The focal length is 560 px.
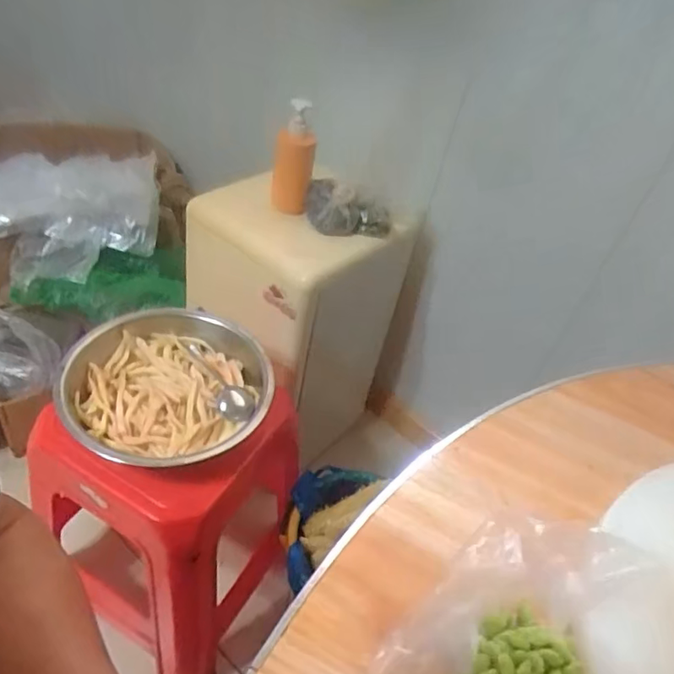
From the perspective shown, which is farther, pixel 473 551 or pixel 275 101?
pixel 275 101

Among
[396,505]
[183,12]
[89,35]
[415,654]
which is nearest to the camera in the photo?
[415,654]

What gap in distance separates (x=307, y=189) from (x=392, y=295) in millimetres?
292

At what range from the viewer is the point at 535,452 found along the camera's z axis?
1.700ft

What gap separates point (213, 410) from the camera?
0.77 m

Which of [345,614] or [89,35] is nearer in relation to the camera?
[345,614]

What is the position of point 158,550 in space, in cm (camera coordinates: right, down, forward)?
(-26.0, 31.0, 81.5)

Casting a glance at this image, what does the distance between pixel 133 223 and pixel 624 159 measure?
0.95 meters

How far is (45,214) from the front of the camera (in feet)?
3.76

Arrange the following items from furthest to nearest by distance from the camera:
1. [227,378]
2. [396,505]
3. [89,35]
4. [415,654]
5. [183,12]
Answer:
[89,35] → [183,12] → [227,378] → [396,505] → [415,654]

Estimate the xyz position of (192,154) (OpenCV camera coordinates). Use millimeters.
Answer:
(-338, -424, 1304)

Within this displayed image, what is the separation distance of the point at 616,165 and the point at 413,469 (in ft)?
1.81

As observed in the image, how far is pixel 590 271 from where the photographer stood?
1005 mm

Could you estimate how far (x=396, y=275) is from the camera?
1143 mm

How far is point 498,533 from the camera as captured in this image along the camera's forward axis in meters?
0.36

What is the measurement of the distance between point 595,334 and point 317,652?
3.019ft

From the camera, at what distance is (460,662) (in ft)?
1.17

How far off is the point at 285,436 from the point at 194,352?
8.18 inches

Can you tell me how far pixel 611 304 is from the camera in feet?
3.33

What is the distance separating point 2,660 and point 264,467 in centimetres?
63.2

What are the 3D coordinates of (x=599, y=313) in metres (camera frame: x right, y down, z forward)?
(0.502, -0.044, 1.072)

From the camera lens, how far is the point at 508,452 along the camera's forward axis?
0.51 m

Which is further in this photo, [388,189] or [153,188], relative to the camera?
[153,188]
